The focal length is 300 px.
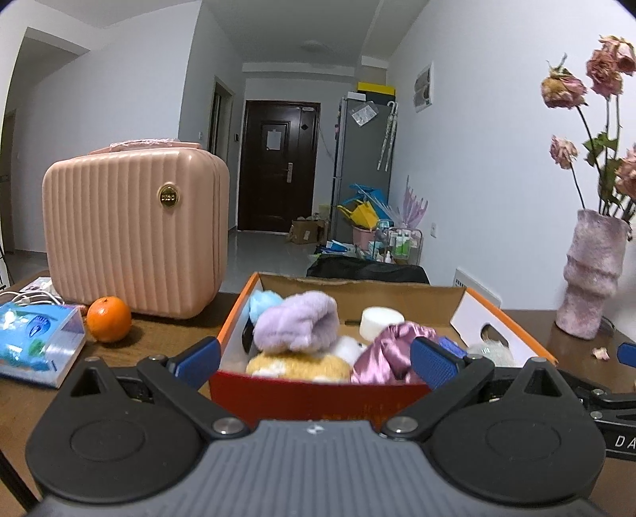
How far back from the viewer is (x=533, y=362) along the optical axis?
8.2 cm

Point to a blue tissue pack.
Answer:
(36, 338)

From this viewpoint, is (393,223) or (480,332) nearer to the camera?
(480,332)

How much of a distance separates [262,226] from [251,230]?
197 mm

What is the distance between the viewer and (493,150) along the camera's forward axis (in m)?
1.070

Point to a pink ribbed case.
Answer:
(135, 231)

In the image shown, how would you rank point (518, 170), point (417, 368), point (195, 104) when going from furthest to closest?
point (195, 104), point (518, 170), point (417, 368)

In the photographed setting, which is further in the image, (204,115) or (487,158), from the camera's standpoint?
(204,115)

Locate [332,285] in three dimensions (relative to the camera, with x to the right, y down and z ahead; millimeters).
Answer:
(23, 27, 415)

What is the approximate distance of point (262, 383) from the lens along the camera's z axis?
0.646 ft

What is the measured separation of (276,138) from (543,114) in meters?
4.106

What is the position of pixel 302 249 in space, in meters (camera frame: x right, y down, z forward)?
(-0.184, -0.204, 3.829)

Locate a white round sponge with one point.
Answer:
(382, 320)

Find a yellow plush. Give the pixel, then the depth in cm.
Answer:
(298, 366), 23.4 cm

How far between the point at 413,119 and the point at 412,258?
1160 mm

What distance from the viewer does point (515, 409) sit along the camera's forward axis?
0.182 ft

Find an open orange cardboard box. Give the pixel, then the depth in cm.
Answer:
(235,314), 28.0 cm

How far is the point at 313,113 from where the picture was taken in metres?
4.175

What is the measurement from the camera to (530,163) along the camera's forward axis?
0.821 m

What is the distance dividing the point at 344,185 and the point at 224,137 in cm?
189.8

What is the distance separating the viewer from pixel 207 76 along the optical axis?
8.243 ft

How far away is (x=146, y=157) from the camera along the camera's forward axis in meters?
0.304

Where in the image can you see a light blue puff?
(262,302)
